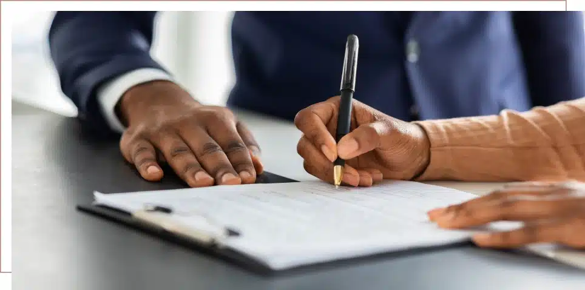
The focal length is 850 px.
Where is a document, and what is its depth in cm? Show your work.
Pixel: (307, 217)
Opposite edges: (98, 202), (471, 232)
Size in pixels = √((471 - 98)² + (232 - 202)²) = 374 px
Real size ≈ 31.6 cm
Depth = focal length × real size / size in pixels = 850 × 31.6 / 374 = 71.8 cm
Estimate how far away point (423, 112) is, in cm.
131.5
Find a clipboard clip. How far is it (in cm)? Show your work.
Pixel: (182, 229)
Opposite edges: (133, 212), (238, 235)
Size in pixels = √((238 - 133)² + (235 - 212)²) = 107 px
Real size ≈ 8.5 cm
Depth = focal length × real size / size in pixels = 850 × 8.5 / 107 = 67.5 cm
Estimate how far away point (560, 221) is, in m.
0.674
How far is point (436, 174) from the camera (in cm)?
94.4
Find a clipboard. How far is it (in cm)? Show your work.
Pixel: (219, 250)
Opposite edges: (77, 208), (471, 244)
Size in pixels = √((471 - 77)² + (244 - 208)²) = 396 px
Real size ≈ 31.0 cm
Depth = focal length × real size / size in pixels = 850 × 31.0 / 396 = 66.5 cm
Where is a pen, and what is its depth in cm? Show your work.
Pixel: (345, 101)
Opposite edges: (337, 186), (352, 34)
Size in pixels = √((352 - 337)² + (186 - 34)²) = 153 px
Real size ≈ 16.2 cm
Depth = focal length × real size / size in pixels = 850 × 16.2 / 153 = 90.0 cm
